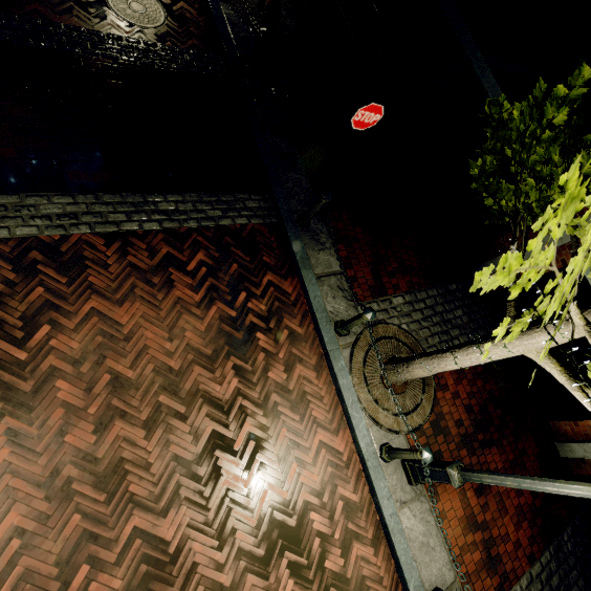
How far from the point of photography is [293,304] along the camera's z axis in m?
5.48

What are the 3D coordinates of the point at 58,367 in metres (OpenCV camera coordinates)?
(-2.70, 0.82, 3.74)

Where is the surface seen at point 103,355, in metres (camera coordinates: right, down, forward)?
(-2.33, 0.73, 3.99)

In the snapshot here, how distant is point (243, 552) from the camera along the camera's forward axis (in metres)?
3.96

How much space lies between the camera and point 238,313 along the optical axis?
4.97m

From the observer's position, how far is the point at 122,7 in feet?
19.5

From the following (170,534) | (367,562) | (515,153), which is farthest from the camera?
(367,562)

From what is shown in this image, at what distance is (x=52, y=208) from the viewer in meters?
4.28

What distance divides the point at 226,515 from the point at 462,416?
14.6 feet

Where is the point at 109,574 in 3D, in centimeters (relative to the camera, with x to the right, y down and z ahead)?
(-190, 285, 335)

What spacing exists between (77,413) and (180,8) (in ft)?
24.9

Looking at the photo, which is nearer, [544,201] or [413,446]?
[544,201]

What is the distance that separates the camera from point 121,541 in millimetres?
3481

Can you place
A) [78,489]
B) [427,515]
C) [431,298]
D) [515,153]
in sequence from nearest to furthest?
[515,153]
[78,489]
[427,515]
[431,298]

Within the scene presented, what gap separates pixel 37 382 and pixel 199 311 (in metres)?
1.99

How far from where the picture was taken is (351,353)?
547 cm

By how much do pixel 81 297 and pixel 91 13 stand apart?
5.09 metres

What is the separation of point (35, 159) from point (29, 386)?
2.96 meters

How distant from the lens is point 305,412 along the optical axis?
16.2ft

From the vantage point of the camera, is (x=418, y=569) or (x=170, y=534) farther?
(x=418, y=569)

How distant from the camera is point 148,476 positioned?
12.4 ft

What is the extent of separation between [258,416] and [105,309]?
96.0 inches
